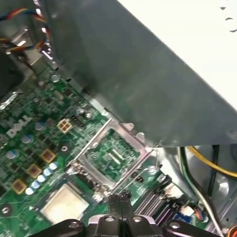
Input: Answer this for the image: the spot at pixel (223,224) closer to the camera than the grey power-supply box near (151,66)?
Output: no
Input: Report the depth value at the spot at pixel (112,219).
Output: 10.4 centimetres or so.
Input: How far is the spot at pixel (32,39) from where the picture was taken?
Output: Roughly 18.4 centimetres.
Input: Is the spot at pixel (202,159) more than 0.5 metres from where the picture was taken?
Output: no
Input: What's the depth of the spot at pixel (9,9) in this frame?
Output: It's about 14.3 centimetres away.
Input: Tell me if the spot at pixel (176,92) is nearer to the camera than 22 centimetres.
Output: yes
